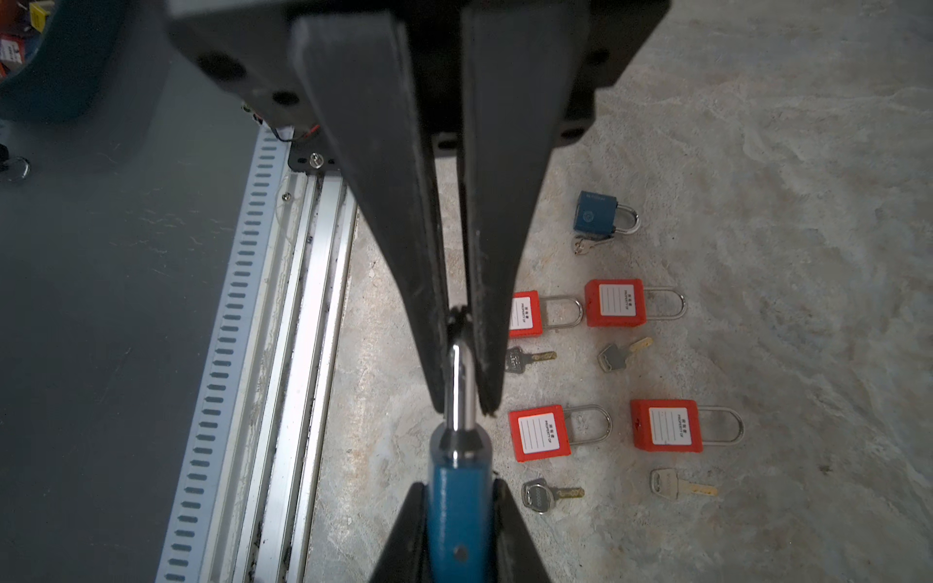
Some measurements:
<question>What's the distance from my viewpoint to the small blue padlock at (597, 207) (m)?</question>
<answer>~0.322 m.</answer>
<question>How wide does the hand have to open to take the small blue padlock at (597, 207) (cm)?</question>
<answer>~4.0 cm.</answer>
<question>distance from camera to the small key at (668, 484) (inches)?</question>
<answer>~10.9 in.</answer>
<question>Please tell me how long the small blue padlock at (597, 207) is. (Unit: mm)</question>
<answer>~68 mm.</answer>
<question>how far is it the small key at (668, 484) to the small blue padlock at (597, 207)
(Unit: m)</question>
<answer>~0.240 m.</answer>
